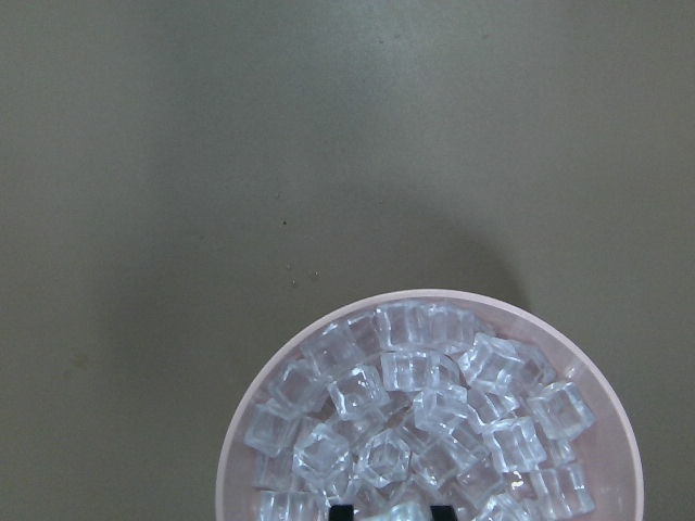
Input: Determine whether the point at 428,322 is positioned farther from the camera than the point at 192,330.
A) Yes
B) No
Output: B
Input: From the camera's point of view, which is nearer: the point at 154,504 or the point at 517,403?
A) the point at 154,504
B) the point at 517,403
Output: B
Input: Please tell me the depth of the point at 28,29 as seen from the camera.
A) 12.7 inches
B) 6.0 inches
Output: A
